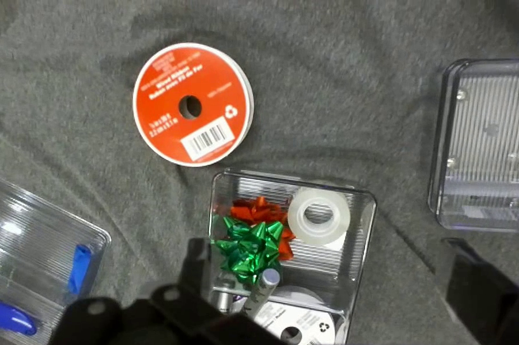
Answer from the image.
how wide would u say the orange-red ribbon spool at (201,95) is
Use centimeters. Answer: About 10.4 cm
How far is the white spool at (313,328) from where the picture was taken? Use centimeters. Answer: About 38.0 cm
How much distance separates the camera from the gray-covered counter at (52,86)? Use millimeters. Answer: About 394 mm
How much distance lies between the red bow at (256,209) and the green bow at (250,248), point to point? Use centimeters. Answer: About 3.8 cm
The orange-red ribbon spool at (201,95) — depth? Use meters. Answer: About 0.348 m
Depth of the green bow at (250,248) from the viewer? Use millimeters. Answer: About 358 mm
